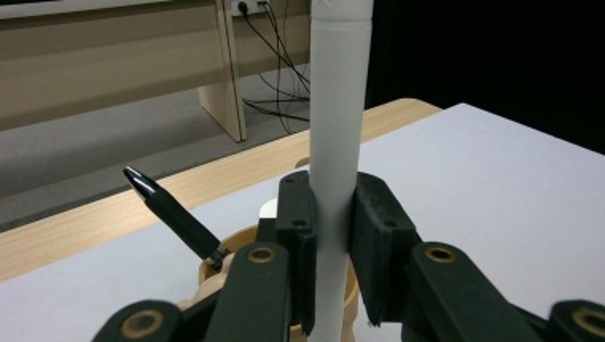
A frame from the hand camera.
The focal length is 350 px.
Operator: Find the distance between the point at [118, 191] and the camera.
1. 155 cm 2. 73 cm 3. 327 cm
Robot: 1
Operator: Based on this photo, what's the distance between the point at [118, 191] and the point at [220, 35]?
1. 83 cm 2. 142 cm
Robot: 1
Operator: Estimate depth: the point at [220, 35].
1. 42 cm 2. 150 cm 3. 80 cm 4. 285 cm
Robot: 2
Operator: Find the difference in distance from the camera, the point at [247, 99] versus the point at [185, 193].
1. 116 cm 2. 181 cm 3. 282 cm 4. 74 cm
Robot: 2
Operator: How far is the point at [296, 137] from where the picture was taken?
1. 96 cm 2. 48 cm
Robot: 2
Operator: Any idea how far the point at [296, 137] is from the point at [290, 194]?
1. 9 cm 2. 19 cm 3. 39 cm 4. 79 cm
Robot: 3
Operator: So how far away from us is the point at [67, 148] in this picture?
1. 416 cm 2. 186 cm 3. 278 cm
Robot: 2
